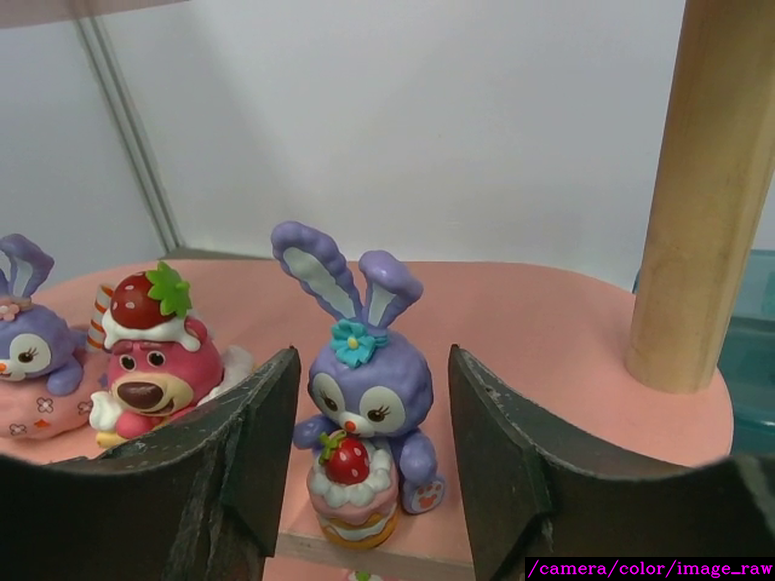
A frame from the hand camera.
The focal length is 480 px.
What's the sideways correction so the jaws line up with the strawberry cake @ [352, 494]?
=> left: 0.6 cm
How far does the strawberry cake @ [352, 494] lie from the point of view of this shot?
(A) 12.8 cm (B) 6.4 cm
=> (A)
